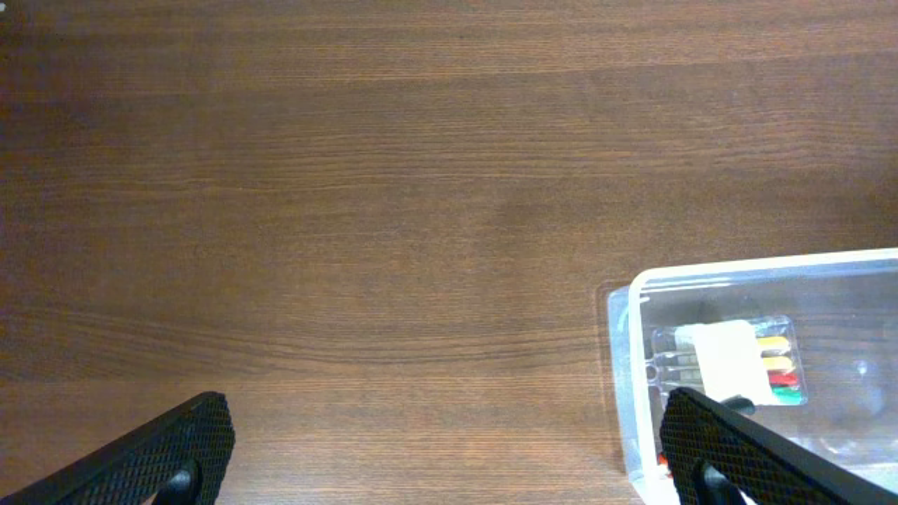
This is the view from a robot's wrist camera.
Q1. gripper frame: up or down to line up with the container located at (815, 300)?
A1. down

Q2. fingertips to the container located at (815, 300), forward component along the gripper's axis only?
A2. 26.2 cm

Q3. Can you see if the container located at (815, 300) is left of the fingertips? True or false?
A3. false

